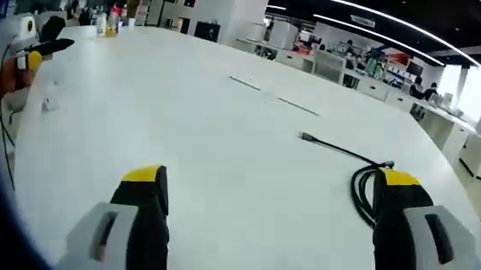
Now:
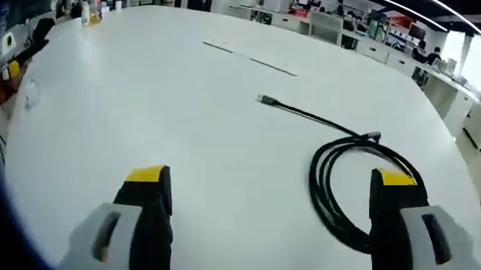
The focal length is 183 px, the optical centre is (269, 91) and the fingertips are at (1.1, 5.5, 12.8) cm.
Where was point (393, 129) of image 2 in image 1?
[400, 158]
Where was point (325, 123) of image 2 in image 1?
[352, 155]
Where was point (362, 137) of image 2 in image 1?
[380, 165]
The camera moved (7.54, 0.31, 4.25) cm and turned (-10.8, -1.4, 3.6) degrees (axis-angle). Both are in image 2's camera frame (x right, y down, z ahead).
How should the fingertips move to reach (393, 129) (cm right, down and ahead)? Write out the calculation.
Match in image 1: (400, 158)
Lens distortion: too large to triangulate
Depth by eye ~ 26.9 cm
Right of the camera ~ 22.2 cm
Down from the camera ~ 6.9 cm
From the fingertips = (right, down, depth) - fingertips = (22.2, 6.9, 26.9) - (1.1, 5.5, 12.8) = (21.1, 1.4, 14.1) cm
If I closed now, would that point be between the fingertips? no
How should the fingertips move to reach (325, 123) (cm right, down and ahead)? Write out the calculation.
Match in image 1: (352, 155)
Lens distortion: too large to triangulate
Depth by eye ~ 25.5 cm
Right of the camera ~ 8.2 cm
Down from the camera ~ 4.7 cm
From the fingertips = (right, down, depth) - fingertips = (8.2, 4.7, 25.5) - (1.1, 5.5, 12.8) = (7.1, -0.8, 12.7) cm
If I closed now, would that point be between the fingertips? no
